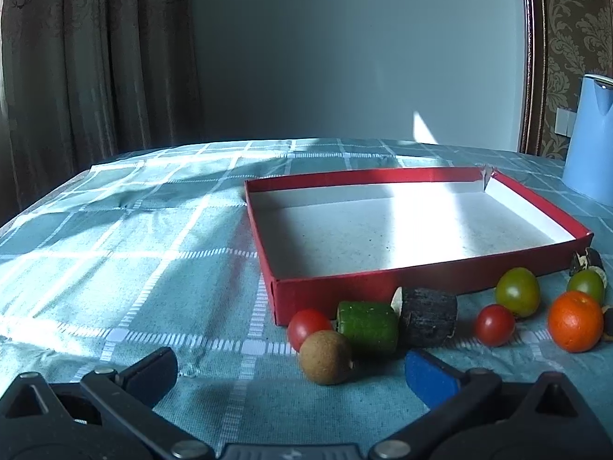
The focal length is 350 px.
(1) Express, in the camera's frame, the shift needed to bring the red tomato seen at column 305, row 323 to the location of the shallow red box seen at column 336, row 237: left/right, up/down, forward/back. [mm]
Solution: 33 millimeters to the right, 56 millimeters up, 122 millimeters forward.
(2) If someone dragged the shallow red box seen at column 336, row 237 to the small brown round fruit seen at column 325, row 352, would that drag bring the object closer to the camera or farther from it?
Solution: Closer.
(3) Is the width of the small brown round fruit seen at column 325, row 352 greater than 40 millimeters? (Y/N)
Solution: N.
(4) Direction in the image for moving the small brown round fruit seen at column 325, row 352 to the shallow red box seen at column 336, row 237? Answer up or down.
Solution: Up.
